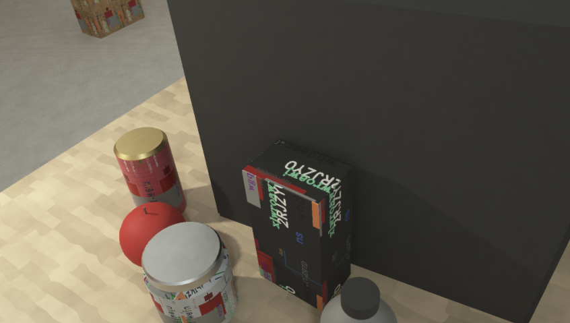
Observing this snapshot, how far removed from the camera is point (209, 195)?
0.662 m

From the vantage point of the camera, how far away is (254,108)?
47.0cm

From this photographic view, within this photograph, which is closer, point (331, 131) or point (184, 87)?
point (331, 131)

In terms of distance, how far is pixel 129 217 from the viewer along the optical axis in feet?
1.772

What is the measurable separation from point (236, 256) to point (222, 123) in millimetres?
173

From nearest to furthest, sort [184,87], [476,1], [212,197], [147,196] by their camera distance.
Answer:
1. [476,1]
2. [147,196]
3. [212,197]
4. [184,87]

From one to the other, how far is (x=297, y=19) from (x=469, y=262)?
288mm

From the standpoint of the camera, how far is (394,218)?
18.51 inches

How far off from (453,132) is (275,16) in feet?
0.584

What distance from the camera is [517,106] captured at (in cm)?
33.8

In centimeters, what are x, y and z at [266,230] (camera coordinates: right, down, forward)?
(-1.9, 7.2, 47.8)

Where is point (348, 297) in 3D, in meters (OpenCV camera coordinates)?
(0.049, 0.104, 0.351)

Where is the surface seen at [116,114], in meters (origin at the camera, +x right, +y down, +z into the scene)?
(-0.728, -0.204, 1.988)

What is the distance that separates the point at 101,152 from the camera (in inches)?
29.99

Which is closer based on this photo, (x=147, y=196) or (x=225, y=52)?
(x=225, y=52)

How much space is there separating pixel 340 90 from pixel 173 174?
28.1 cm

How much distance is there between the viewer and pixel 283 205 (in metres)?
0.430

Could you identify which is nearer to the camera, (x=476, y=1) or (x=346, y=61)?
(x=476, y=1)

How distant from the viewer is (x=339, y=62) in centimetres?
38.8

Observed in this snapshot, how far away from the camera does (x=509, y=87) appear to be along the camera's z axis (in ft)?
1.091

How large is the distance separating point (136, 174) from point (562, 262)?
20.22 inches

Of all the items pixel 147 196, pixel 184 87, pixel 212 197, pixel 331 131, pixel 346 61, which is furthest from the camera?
pixel 184 87

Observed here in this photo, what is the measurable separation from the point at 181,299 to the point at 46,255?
26.6cm
